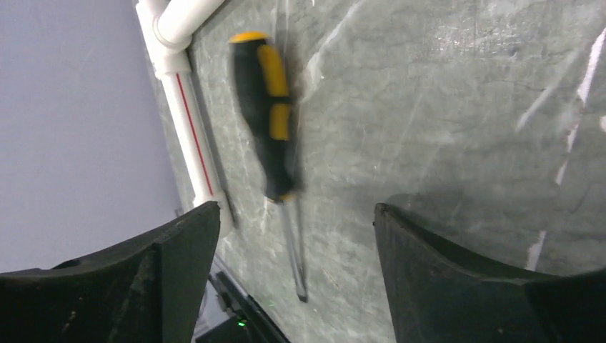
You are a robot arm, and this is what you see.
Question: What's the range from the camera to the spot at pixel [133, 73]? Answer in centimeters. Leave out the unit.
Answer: 46.6

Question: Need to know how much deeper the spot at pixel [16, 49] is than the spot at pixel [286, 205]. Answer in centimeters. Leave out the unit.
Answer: 15.3

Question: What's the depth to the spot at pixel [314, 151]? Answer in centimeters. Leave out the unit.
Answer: 18.3

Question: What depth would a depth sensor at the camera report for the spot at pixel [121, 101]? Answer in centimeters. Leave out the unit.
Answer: 46.7

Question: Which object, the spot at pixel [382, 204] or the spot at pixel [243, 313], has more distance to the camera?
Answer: spot at pixel [243, 313]

